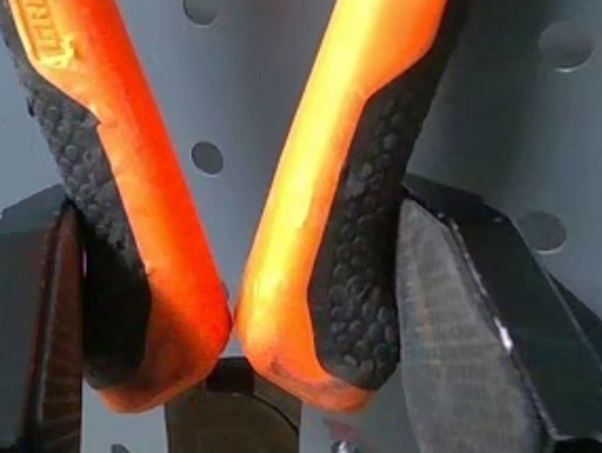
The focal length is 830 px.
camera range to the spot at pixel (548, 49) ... 102 millimetres.
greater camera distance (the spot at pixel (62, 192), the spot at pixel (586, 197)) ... The spot at pixel (586, 197).
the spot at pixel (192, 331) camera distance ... 83 millimetres.
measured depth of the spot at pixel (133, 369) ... 87 millimetres.
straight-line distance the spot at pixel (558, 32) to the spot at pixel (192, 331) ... 55 millimetres.
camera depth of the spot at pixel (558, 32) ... 101 millimetres.
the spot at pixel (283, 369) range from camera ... 88 millimetres.
